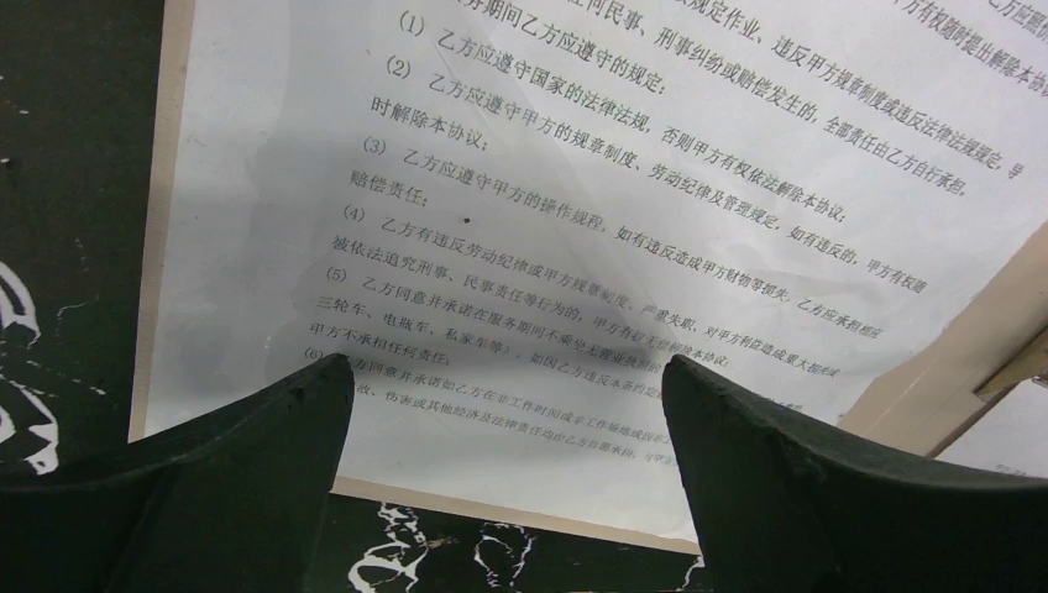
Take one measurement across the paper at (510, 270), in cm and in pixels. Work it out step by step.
True span ≈ 23.3 cm
Endpoints: (163, 270), (997, 270)
Span in pixels = 997 − 163 = 834 px
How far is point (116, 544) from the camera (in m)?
0.061
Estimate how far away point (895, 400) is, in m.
0.185
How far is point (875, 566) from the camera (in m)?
0.063
